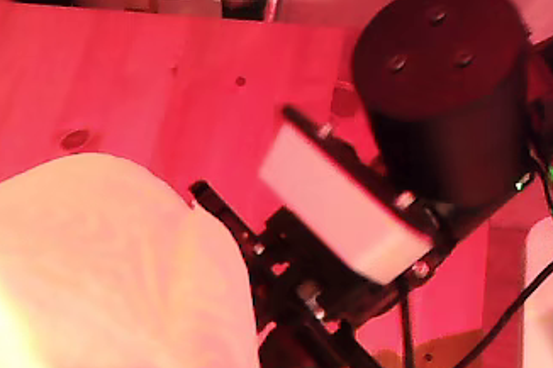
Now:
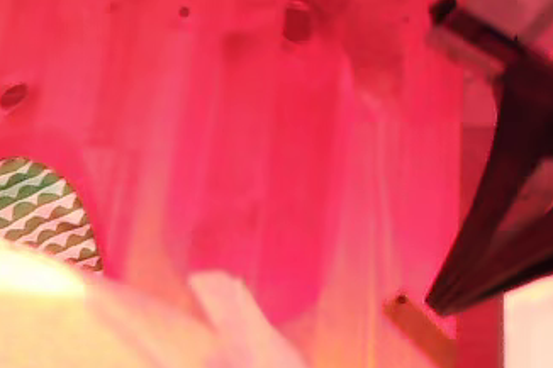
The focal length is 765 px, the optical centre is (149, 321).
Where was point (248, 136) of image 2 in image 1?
hidden
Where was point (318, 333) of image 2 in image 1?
out of view
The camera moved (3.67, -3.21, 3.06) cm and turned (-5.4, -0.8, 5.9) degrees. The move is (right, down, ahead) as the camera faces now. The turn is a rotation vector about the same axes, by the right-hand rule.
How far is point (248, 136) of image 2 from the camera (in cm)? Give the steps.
Match in image 1: hidden, so can't triangulate
Depth ≈ 57.3 cm
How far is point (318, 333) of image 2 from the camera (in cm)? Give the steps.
Match in image 1: out of view, so can't triangulate
Depth ≈ 51.1 cm
